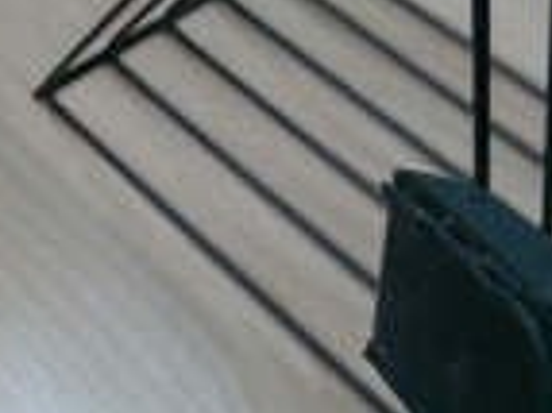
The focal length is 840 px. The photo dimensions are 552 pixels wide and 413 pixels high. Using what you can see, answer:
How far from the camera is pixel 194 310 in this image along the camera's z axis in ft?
0.870

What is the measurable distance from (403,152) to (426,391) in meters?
0.239

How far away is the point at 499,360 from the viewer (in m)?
0.080

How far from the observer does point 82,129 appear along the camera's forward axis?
0.293m

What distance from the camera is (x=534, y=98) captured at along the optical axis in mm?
358

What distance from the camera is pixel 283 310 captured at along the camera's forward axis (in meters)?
0.273

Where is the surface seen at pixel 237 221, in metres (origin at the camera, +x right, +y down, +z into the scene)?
(-0.014, 0.005, 0.289)

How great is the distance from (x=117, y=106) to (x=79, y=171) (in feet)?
0.113

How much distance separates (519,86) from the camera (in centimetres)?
36.1

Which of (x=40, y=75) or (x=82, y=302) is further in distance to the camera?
(x=40, y=75)

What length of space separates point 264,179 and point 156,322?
0.071m

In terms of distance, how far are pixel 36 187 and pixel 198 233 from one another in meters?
0.057

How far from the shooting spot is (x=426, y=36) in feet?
1.203

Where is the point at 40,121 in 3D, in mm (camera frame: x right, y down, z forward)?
(-85, -31, 292)

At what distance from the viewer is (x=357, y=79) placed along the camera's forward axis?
1.125 ft

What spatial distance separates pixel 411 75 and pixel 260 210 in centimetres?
9.8

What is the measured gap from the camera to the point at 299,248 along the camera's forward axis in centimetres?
28.9

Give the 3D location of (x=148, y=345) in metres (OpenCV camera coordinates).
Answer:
(-0.039, 0.042, 0.254)
